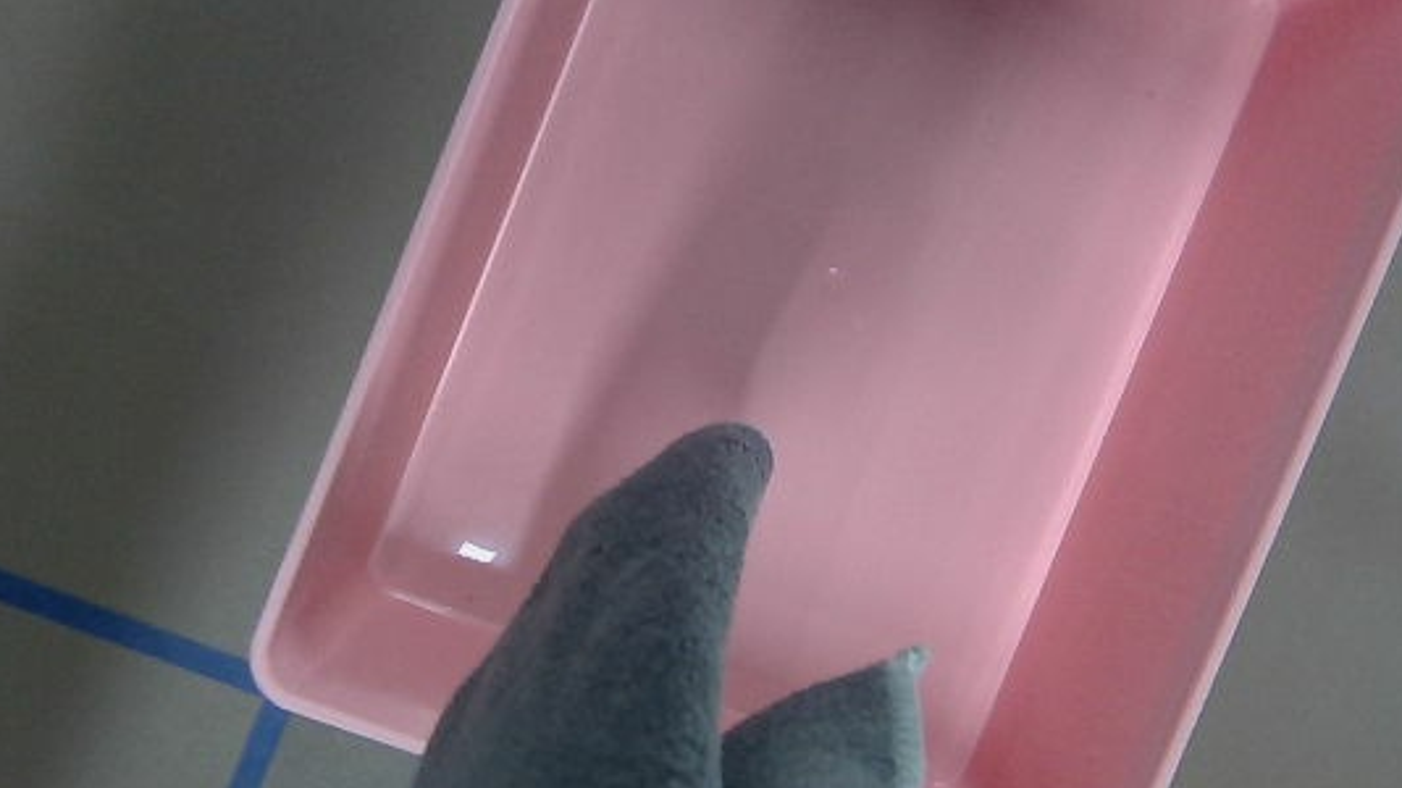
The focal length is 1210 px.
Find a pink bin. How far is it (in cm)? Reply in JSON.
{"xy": [962, 137], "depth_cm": 41.8}
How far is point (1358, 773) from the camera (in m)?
0.450
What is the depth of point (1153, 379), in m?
0.415
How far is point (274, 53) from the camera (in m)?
0.396
